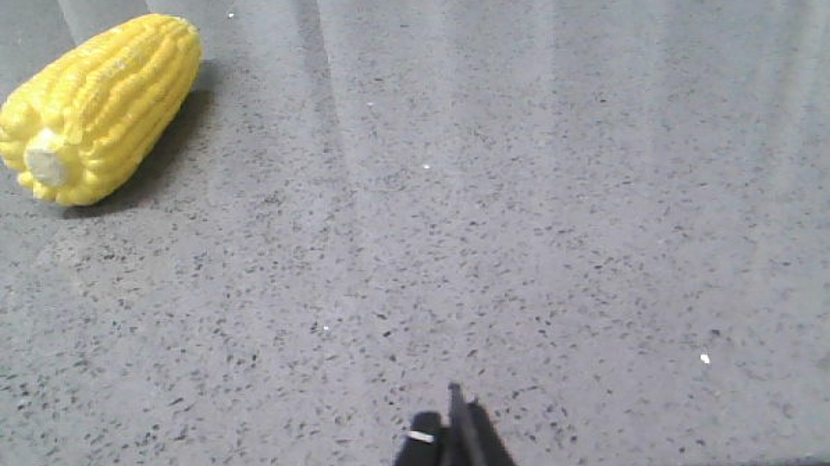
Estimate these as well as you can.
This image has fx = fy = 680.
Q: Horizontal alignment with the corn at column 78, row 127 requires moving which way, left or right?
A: left
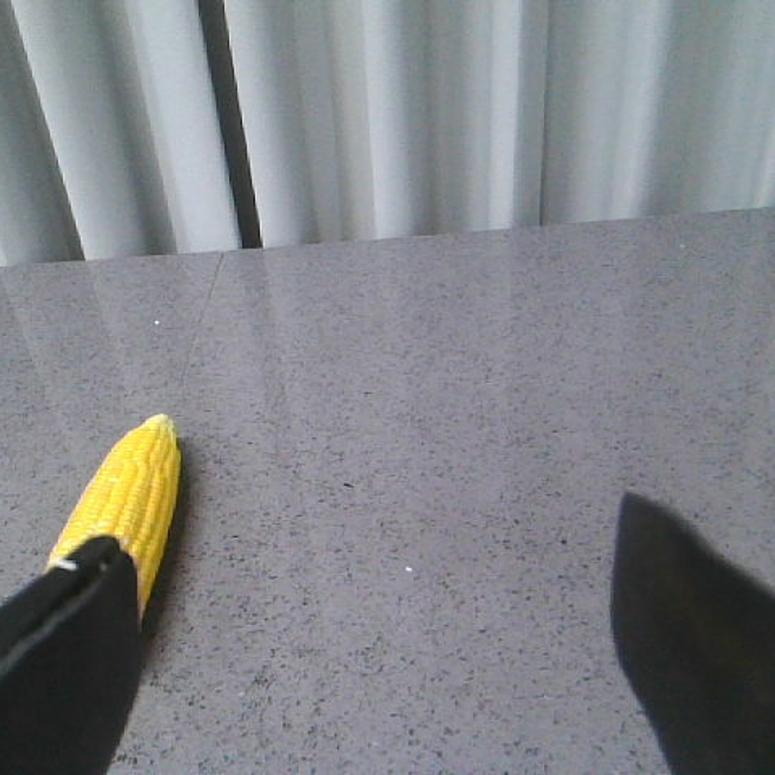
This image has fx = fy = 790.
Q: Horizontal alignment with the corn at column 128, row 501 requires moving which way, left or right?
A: left
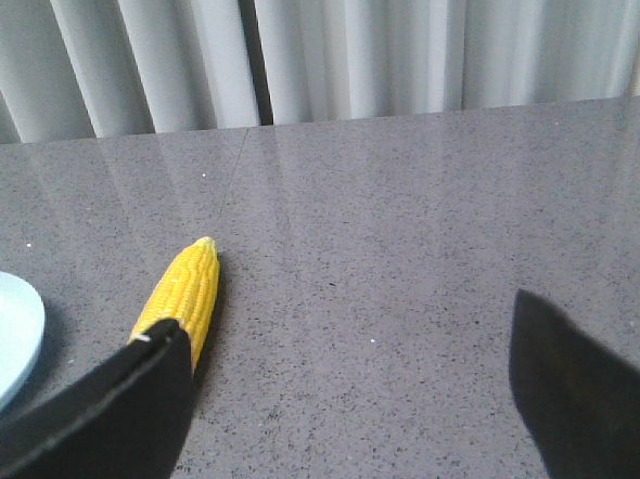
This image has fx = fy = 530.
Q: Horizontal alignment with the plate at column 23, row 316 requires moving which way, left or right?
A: left
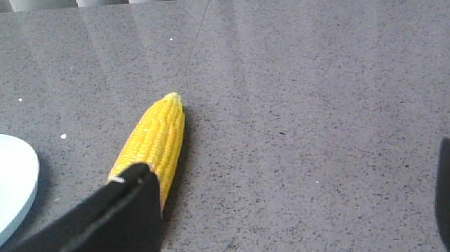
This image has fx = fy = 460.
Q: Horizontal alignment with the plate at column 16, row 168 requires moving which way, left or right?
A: left
